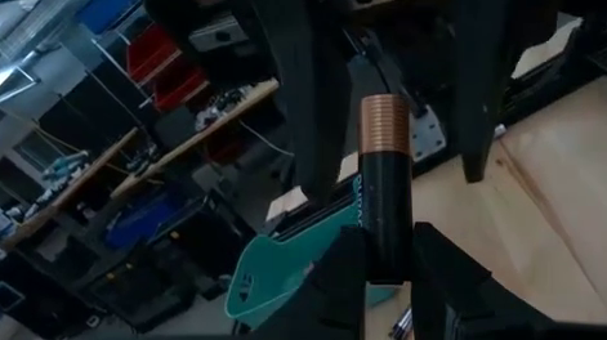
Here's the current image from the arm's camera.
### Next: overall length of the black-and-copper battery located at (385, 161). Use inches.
2.0

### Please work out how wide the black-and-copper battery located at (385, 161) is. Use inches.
0.5

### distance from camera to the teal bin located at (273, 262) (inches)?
22.3

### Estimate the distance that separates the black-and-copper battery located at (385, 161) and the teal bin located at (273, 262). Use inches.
19.1

